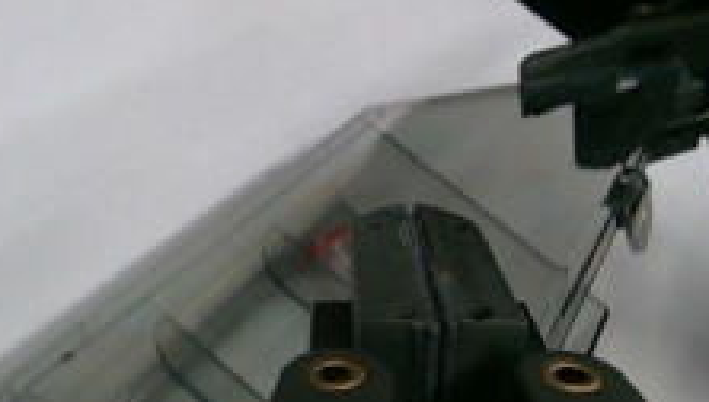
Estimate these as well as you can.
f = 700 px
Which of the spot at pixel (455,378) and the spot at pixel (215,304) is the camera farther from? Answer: The spot at pixel (215,304) is more distant.
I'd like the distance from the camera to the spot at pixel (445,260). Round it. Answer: Looks like 10 cm.
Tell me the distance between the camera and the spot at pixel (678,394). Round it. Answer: Looks like 33 cm.
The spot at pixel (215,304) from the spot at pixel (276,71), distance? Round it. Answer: Straight line: 15 cm.
